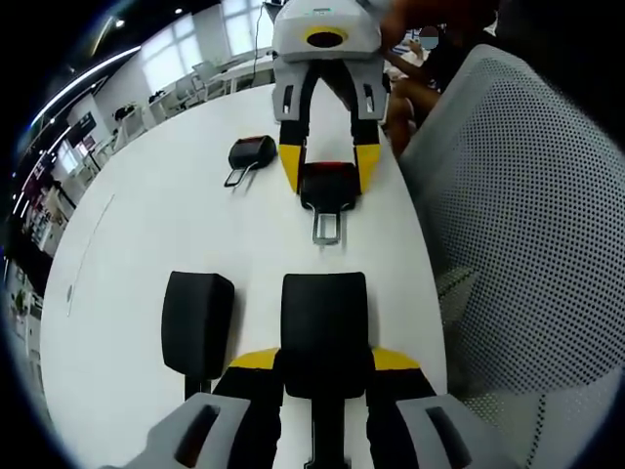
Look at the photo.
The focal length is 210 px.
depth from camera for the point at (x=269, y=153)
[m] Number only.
0.227

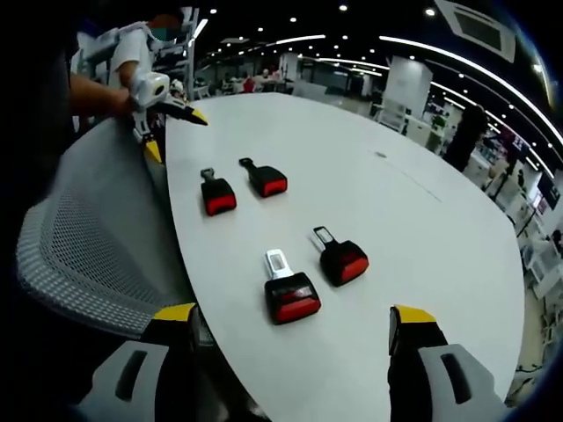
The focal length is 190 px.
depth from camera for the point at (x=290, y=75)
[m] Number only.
4.541

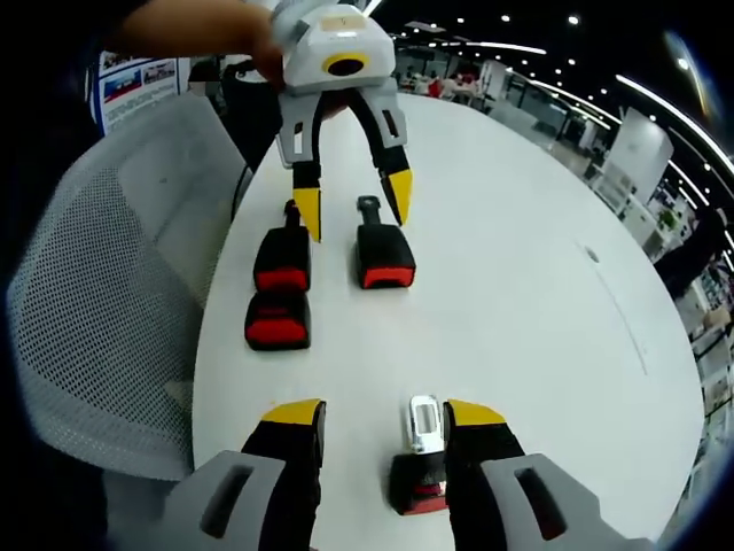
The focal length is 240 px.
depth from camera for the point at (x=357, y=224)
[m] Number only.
0.290

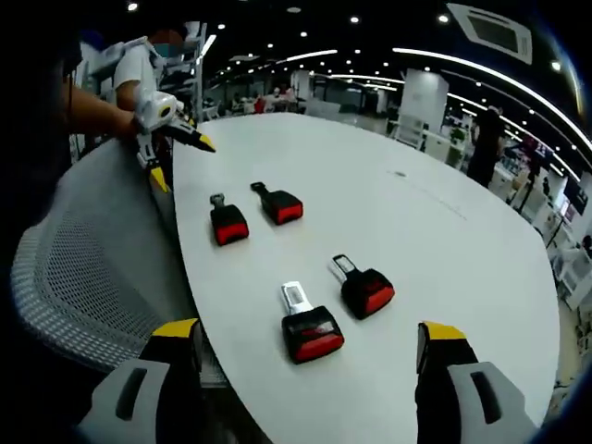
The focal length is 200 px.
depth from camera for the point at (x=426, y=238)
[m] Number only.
0.317

